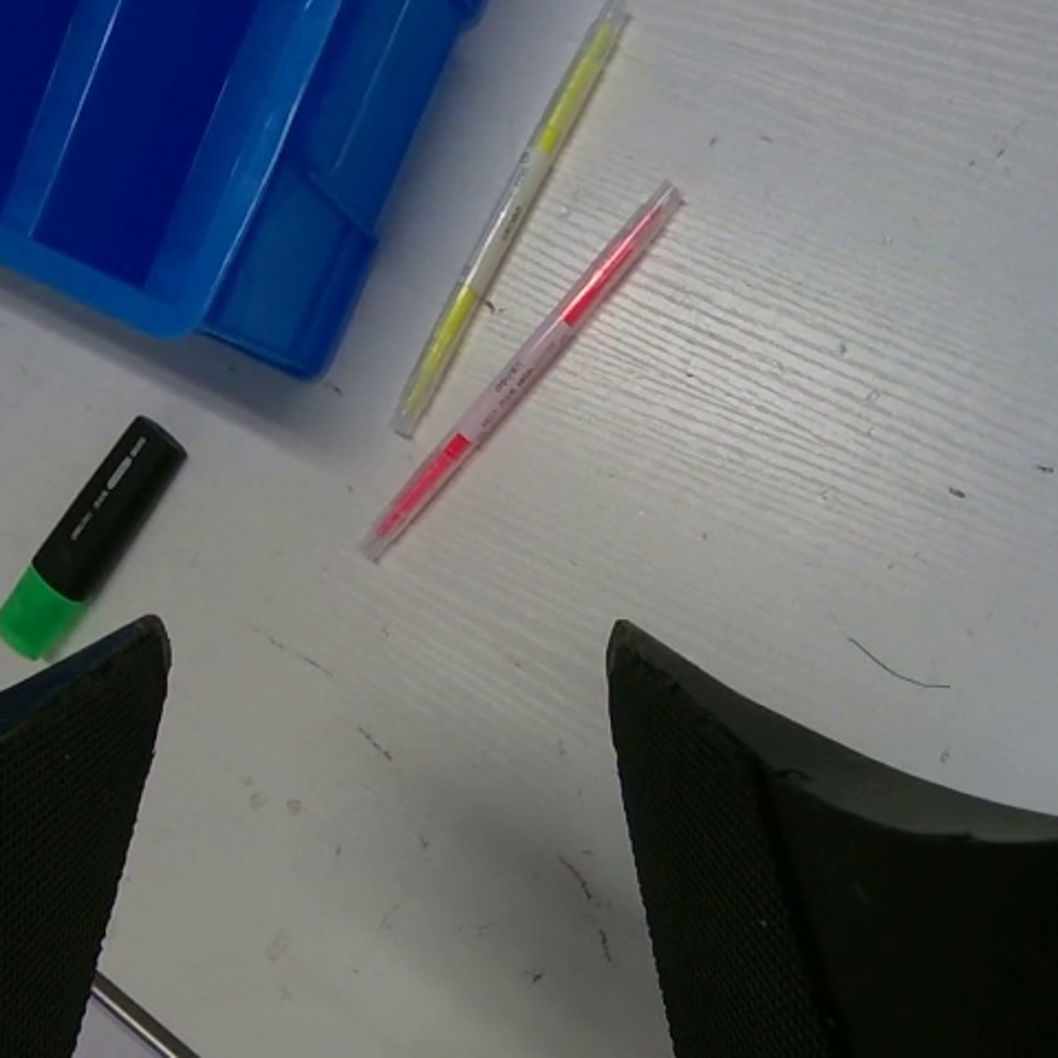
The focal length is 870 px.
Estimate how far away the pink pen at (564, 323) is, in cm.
28.0
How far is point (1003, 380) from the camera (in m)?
0.236
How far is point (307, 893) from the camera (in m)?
0.309
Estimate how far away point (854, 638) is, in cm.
24.9
